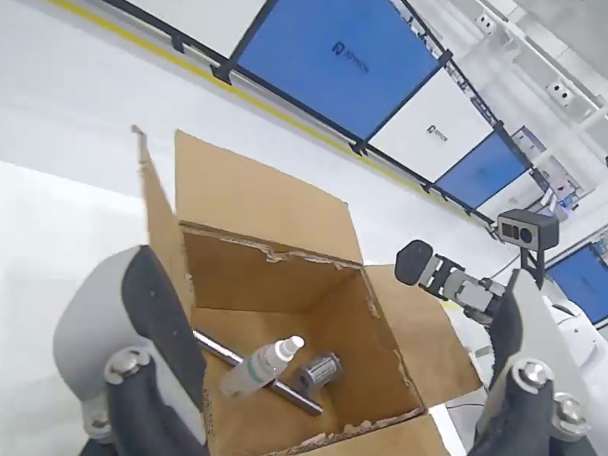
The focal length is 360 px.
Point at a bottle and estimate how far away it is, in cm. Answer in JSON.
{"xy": [260, 367], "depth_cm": 41.1}
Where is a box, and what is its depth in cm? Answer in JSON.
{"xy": [269, 196], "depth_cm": 47.7}
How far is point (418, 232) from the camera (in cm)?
329.4
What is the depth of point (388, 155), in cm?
350.3
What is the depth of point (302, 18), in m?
2.210
